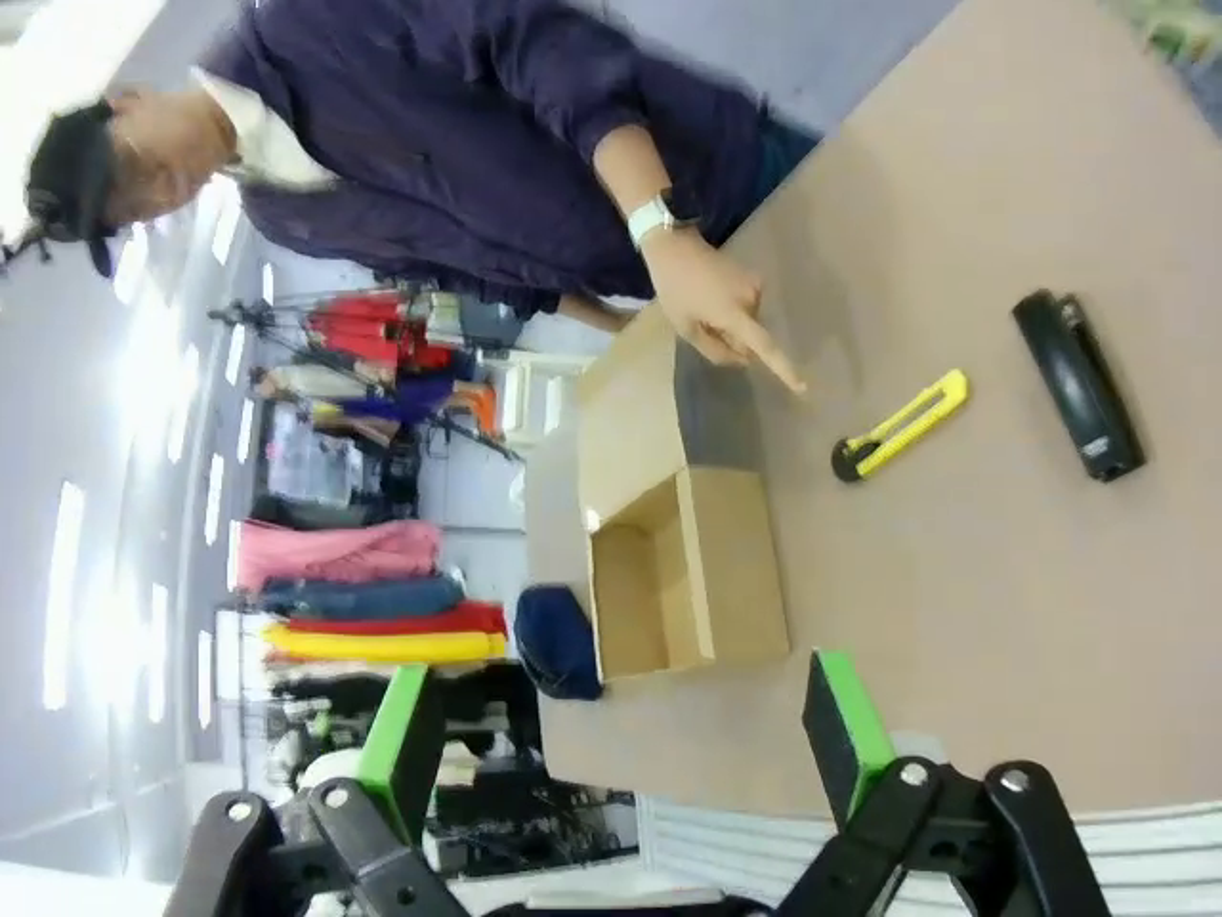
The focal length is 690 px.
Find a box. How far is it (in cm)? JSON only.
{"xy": [638, 472], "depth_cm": 72.0}
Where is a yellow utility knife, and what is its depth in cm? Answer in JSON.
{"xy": [860, 457], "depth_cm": 53.4}
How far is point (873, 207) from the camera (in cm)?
53.2
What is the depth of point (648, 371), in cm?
72.1
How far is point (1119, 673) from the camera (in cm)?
32.3
